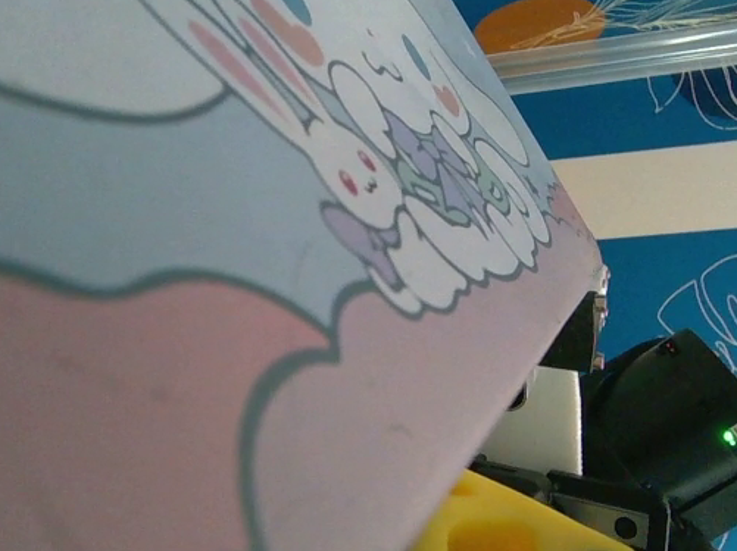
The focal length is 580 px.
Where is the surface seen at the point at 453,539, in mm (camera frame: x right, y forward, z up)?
(11, 71, -33)

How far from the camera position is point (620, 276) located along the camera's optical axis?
2.359ft

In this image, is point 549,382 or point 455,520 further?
point 549,382

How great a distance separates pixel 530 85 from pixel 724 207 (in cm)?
28.6

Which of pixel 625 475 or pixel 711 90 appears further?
pixel 711 90

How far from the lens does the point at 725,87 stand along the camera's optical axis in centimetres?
73.5

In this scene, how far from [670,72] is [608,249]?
0.248 metres

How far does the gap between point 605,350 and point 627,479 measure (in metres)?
0.520

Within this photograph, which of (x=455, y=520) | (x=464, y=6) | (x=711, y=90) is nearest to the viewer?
(x=455, y=520)

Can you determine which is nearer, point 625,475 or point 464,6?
point 625,475

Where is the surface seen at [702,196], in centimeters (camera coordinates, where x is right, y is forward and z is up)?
(41.5, 72.0, 9.9)

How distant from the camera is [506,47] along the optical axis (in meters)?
0.743

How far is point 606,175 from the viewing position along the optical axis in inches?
29.28

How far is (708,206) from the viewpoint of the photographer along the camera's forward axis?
2.352 feet

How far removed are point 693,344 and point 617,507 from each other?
8.7cm

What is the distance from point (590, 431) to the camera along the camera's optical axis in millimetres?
232

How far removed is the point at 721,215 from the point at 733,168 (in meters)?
0.062

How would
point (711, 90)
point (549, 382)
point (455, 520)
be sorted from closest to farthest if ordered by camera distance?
point (455, 520)
point (549, 382)
point (711, 90)

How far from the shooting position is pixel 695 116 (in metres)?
0.737

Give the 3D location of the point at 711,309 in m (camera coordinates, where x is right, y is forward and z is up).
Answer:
(0.412, 0.696, -0.041)

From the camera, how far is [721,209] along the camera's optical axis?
714mm

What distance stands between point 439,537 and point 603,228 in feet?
2.394

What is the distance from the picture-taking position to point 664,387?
0.733ft
